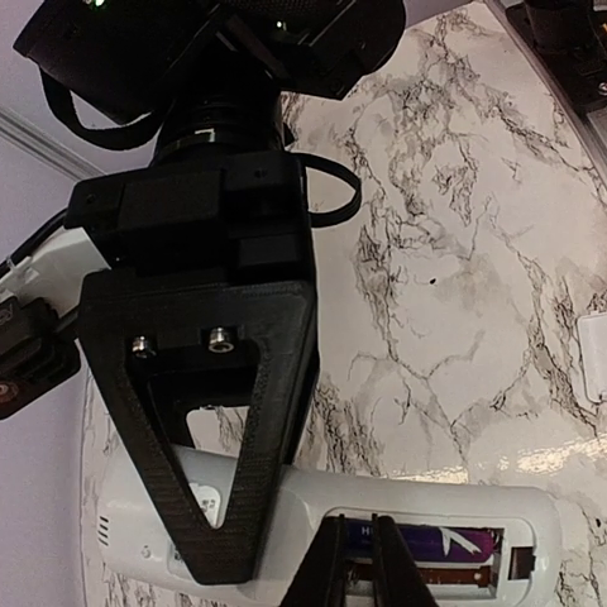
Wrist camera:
<question>With respect to the gripper, is the battery at (438, 545) located on the left or on the right?</question>
<answer>right</answer>
<question>Is the gripper to the left of the remote control at (423, 500) in the image? Yes or no?</question>
<answer>Yes.</answer>
<question>please estimate depth for the remote control at (423, 500)
Report lengths in cm. No need to be exact.</question>
<answer>Somewhere near 10 cm.</answer>
